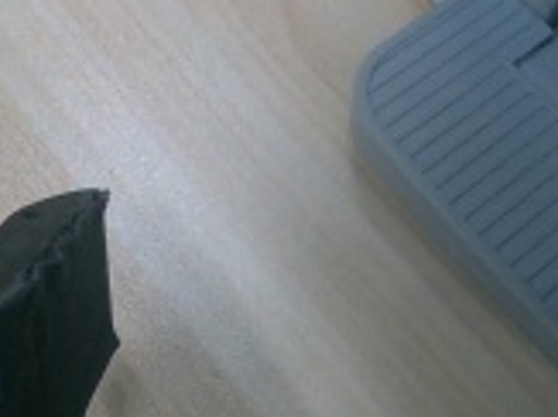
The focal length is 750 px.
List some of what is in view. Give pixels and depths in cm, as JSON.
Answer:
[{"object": "grey ribbed pedal", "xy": [501, 165], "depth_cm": 11.4}]

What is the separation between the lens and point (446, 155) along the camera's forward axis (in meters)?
0.115

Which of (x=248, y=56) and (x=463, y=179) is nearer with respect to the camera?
(x=463, y=179)

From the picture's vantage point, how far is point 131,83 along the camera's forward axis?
0.139 meters

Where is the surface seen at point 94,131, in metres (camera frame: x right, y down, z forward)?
(-0.033, -0.014, 0.133)

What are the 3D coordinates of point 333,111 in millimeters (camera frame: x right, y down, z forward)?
(10, -18, 138)

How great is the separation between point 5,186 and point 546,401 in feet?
0.307

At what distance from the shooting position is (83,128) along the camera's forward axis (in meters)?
0.133

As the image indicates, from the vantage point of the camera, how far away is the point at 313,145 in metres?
0.134

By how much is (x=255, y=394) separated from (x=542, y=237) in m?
0.049

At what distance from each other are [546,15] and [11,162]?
95mm

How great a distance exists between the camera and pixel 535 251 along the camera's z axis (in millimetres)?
110

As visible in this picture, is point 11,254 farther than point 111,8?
No

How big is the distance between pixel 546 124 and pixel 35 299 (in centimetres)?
8.3

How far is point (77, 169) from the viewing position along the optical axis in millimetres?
129

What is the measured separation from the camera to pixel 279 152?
0.435 feet

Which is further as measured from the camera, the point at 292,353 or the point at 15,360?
the point at 292,353

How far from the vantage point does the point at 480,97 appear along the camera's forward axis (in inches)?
4.69
